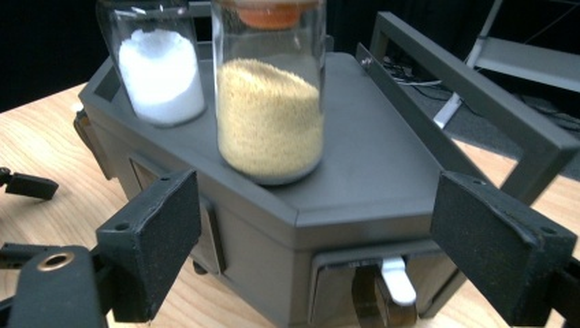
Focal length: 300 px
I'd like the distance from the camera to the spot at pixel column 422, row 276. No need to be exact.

Roughly 16cm

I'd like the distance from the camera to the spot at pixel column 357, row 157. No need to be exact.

Roughly 20cm

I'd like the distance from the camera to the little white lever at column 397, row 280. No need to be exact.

Roughly 14cm

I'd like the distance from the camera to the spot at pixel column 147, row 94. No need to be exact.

Roughly 21cm

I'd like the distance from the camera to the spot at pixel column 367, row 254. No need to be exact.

Roughly 14cm

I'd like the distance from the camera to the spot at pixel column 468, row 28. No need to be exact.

Roughly 182cm

